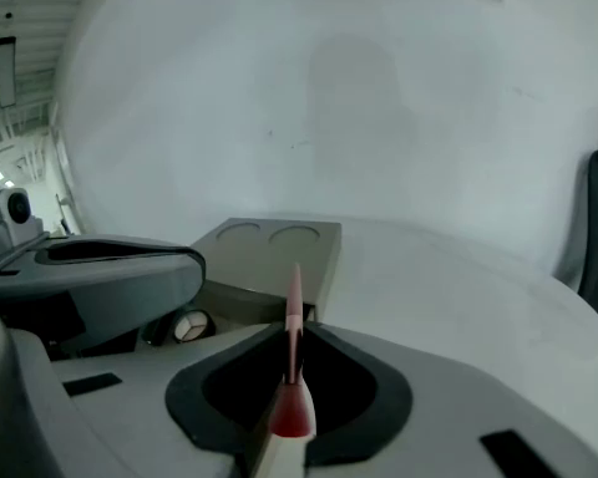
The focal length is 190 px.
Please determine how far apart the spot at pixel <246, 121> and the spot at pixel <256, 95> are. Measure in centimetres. Looks like 7.1 cm.
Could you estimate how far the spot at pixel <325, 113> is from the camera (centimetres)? Approximately 35.8 cm.
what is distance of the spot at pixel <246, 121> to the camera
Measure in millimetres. Roughly 420 mm from the viewpoint.
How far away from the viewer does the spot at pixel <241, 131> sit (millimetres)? Estimated at 438 mm.
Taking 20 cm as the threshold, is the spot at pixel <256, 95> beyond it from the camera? yes
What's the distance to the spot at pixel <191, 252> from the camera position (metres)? Roughly 0.094 m.
